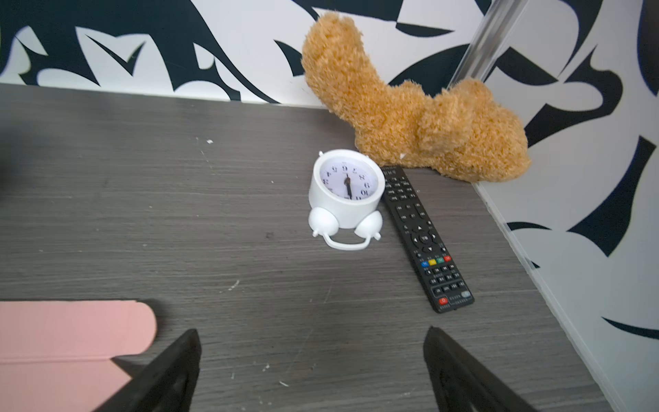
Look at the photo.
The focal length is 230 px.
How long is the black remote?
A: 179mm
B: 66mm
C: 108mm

A: 179mm

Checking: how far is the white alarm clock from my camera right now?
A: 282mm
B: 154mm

A: 282mm

